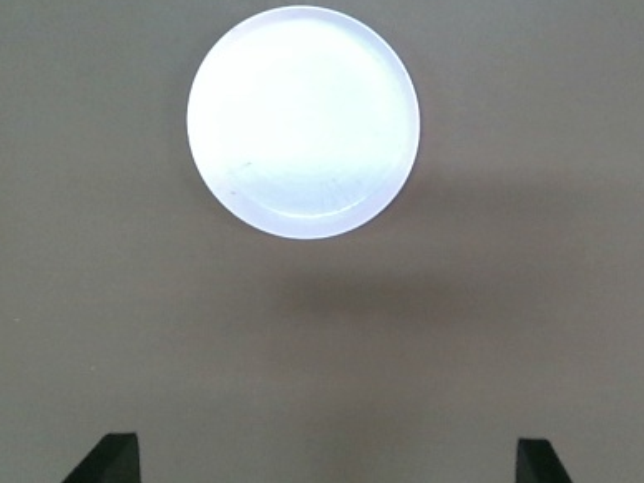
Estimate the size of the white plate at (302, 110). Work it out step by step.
True size ≈ 18.4 cm
Opposite edges: (303, 7), (303, 238)
Size in the image = 238 − 7 = 231 px
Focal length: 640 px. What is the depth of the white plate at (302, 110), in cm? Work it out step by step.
Depth = focal length × true size ÷ size in the image = 640 × 18.4 ÷ 231 = 51.0 cm
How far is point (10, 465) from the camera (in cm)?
60.7
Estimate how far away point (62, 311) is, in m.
0.569
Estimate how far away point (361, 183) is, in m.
0.532
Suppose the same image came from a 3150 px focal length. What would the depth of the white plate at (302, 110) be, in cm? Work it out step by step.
Depth = focal length × true size ÷ size in the image = 3150 × 18.4 ÷ 231 = 250.9 cm
